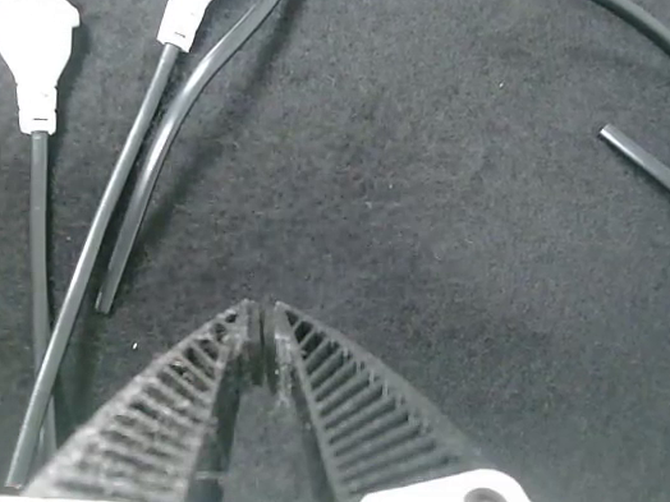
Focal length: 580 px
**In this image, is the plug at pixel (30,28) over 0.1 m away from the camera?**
yes

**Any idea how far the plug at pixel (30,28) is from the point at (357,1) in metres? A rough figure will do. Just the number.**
0.10

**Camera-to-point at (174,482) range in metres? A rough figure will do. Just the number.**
0.08

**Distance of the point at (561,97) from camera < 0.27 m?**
yes

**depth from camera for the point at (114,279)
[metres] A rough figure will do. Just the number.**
0.17

